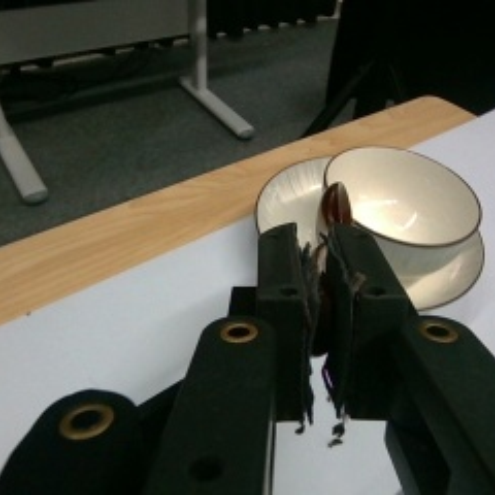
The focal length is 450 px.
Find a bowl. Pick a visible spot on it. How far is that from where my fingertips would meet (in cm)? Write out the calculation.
Where the fingertips would meet: pixel (308, 277), depth ≈ 11.4 cm
Bowl: pixel (413, 201), depth ≈ 35.6 cm
Ahead = object depth − fingertip depth = 35.6 − 11.4 = 24.2 cm
Right of the fingertips ≈ 10.4 cm
Down from the fingertips ≈ -4.5 cm
Distance = √(ahead² + right² + down²) = √(24.2² + 10.4² + (-4.5)²) = 26.7 cm
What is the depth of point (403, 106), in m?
0.619
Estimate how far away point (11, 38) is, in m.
1.381
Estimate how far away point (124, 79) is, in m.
1.914
